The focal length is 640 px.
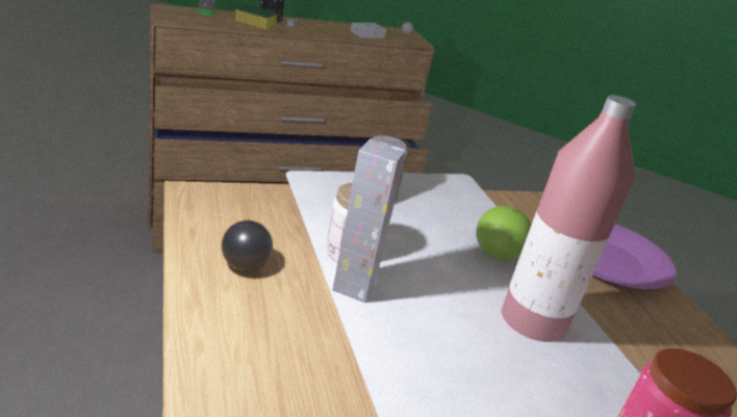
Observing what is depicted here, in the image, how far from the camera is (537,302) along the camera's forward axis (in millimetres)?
798

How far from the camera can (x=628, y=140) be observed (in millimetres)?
714

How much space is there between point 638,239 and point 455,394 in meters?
0.525

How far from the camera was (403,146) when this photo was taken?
3.353 ft

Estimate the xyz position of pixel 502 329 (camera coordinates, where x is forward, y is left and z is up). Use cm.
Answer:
(83.0, -17.1, -15.4)

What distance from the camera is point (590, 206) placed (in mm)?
724

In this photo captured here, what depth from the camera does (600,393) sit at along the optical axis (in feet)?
2.495

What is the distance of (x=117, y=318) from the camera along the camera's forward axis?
1.744m

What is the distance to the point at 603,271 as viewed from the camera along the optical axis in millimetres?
992

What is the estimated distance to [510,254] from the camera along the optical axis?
93.8 centimetres

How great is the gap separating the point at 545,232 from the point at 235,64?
1361 millimetres

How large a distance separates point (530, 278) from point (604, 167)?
167mm

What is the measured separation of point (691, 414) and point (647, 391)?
0.040 m

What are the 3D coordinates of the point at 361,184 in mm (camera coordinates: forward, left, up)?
(749, 8, 28)

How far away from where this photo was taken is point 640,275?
39.55 inches

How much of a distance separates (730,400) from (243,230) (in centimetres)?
54.8

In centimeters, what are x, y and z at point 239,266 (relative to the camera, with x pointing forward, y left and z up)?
(80.8, 16.3, -7.4)
